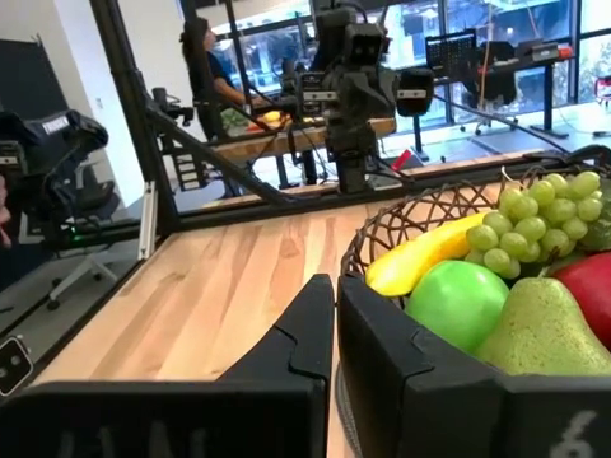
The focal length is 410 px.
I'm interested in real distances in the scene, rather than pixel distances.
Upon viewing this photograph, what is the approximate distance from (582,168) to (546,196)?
1.547 ft

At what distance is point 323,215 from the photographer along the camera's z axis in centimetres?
76.2

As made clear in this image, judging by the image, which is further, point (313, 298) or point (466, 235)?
point (466, 235)

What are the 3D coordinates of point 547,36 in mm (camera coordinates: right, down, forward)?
(2645, -2103, 4503)

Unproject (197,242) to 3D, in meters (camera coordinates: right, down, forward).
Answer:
(-0.195, 0.024, 0.753)

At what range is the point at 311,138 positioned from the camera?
1.884 meters

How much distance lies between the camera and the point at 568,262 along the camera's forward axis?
31.7 cm

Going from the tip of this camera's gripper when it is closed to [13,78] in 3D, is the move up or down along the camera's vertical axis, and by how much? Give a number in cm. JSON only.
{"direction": "up", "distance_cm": 138.6}

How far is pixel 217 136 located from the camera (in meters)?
2.135

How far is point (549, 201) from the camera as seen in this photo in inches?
12.85

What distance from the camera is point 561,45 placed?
4513mm

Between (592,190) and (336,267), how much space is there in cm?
30.5

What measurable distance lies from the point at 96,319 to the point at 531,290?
1.640ft

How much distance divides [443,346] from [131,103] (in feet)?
2.601

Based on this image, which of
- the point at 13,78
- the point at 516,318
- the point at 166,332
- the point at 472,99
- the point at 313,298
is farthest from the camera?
the point at 472,99

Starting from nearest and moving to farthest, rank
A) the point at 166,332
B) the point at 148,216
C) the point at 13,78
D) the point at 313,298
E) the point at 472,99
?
1. the point at 313,298
2. the point at 166,332
3. the point at 148,216
4. the point at 13,78
5. the point at 472,99

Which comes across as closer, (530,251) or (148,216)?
(530,251)

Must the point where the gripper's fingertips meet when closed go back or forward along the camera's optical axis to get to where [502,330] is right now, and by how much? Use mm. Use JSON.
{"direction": "forward", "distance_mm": 134}

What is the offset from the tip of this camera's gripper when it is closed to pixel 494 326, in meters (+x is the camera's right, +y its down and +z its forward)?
(0.107, 0.042, 0.148)

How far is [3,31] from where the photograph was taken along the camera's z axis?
380.2 centimetres

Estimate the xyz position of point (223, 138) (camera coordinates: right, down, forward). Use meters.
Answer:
(-0.415, -0.460, 2.100)

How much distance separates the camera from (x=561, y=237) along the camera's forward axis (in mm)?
316

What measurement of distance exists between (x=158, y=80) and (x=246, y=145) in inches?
121.76

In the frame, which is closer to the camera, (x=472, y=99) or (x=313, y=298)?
(x=313, y=298)

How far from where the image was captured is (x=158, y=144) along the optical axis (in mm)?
793

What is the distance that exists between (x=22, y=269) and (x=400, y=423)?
4370 millimetres

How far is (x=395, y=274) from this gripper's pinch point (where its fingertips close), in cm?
19.4
